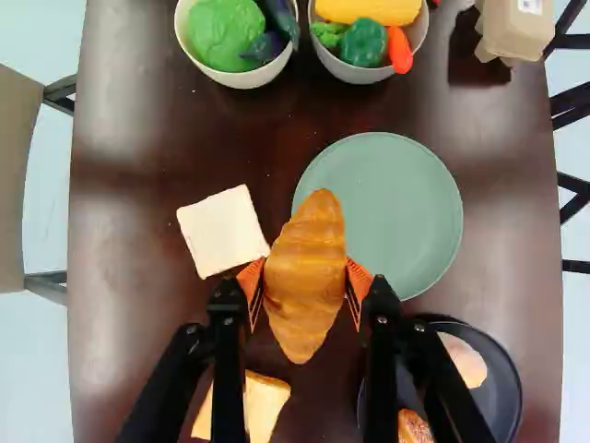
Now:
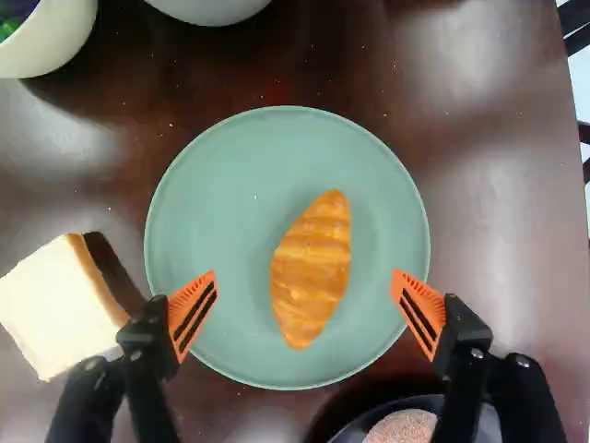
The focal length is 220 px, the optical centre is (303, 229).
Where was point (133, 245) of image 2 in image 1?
[277, 200]
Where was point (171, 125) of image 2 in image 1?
[315, 132]
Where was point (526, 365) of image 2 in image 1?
on the gripper
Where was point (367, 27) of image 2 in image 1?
[435, 97]
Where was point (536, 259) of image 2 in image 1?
[525, 248]
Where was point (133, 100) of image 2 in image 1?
[293, 115]
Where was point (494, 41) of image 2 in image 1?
[507, 114]
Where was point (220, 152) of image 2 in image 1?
[345, 153]
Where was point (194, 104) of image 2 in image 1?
[330, 124]
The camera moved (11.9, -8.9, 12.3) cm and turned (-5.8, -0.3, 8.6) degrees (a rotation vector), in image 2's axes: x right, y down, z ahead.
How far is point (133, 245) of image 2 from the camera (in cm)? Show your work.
In image 1: (277, 200)
Lens distortion: small
With the camera's turn undone = (277, 200) rotated by (5.8, 0.3, -8.6) degrees = (272, 181)
Parallax in x = 272 - 133 = 139 px
Pixels from centre = 272 - 303 = -31 px
Depth = (focal length * move right - pixels from centre * move ahead) / parallax = (220 * 11.9 - (-31) * 12.3) / 139 = (2618 - (-381.3)) / 139 = 2999.3 / 139 = 21.6 cm
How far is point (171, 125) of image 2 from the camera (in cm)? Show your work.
In image 1: (315, 132)
Lens distortion: small
With the camera's turn undone = (315, 132) rotated by (5.8, 0.3, -8.6) degrees = (300, 103)
Parallax in x = 300 - 171 = 129 px
Pixels from centre = 300 - 303 = -3 px
Depth = (focal length * move right - pixels from centre * move ahead) / parallax = (220 * 11.9 - (-3) * 12.3) / 129 = (2618 - (-36.9)) / 129 = 2654.9 / 129 = 20.6 cm
